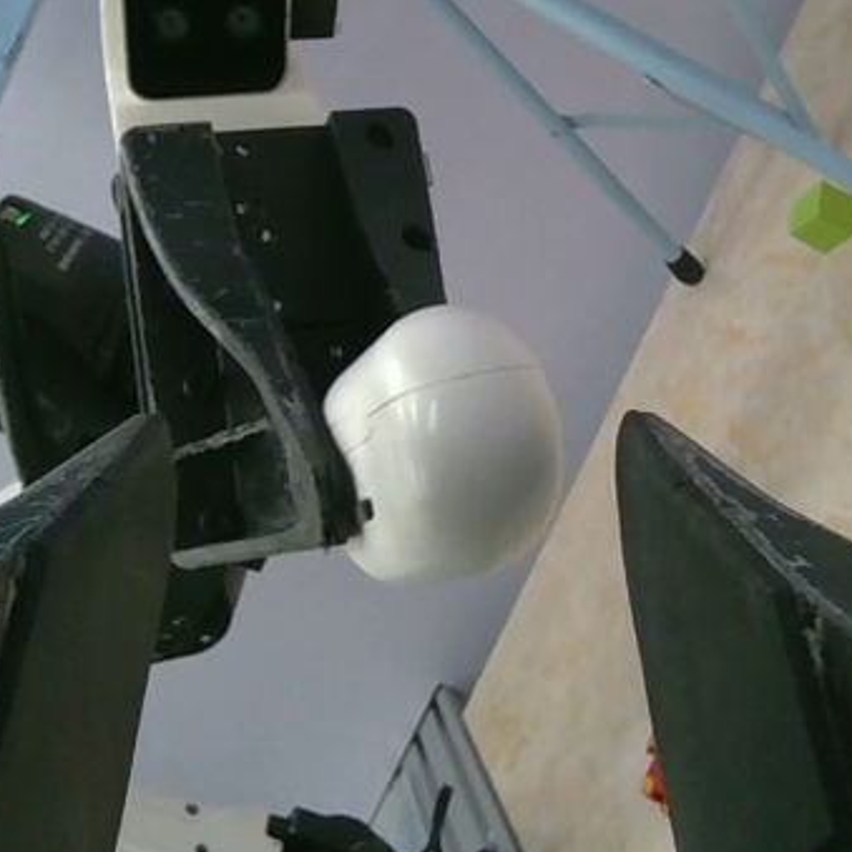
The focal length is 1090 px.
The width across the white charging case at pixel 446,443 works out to 3.3 cm.
